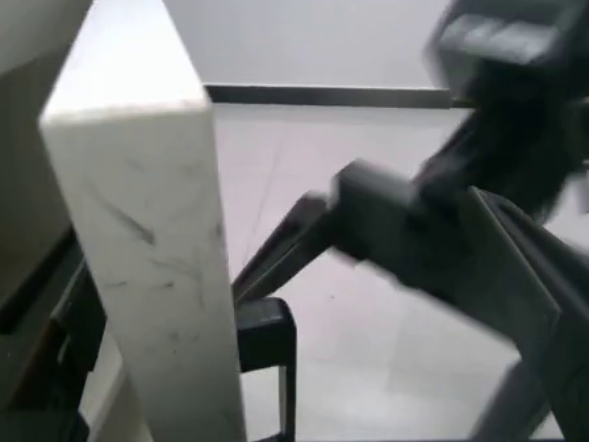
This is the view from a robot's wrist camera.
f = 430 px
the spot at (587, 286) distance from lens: 84 millimetres
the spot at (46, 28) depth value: 287 millimetres
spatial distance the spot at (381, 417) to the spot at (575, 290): 650 millimetres
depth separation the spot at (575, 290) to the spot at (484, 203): 29 millimetres
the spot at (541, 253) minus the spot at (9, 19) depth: -152 millimetres
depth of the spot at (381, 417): 662 millimetres
